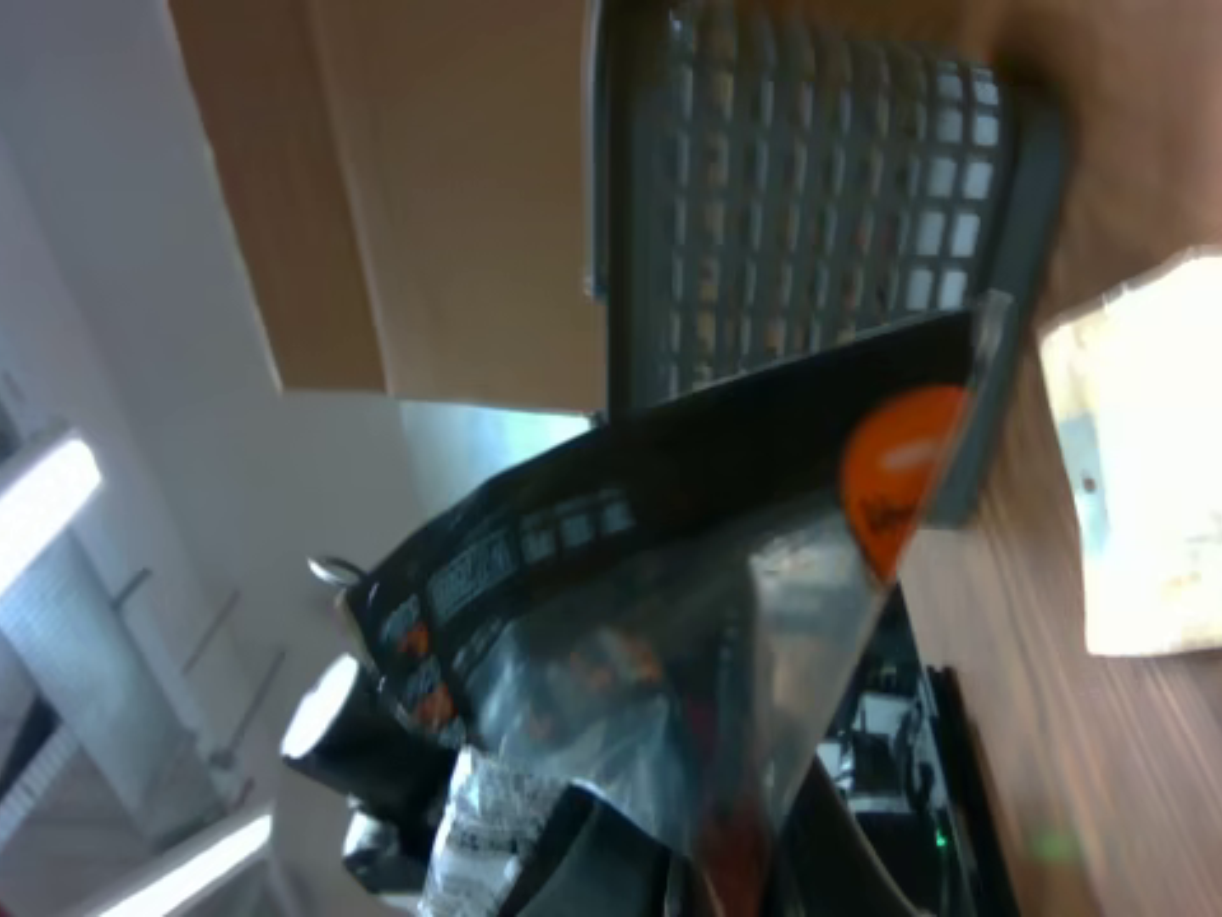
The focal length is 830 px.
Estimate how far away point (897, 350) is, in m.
0.084
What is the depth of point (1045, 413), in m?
0.501
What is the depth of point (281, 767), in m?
3.227
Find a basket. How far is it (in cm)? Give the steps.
Position in the image: (826, 177)
Endpoints: (590, 206), (1058, 198)
Size in the image = √((1058 − 590)² + (206 − 198)²) = 468 px
True size ≈ 28.5 cm
Distance from the camera = focal length × true size / size in the image = 830 × 28.5 / 468 = 50.5 cm
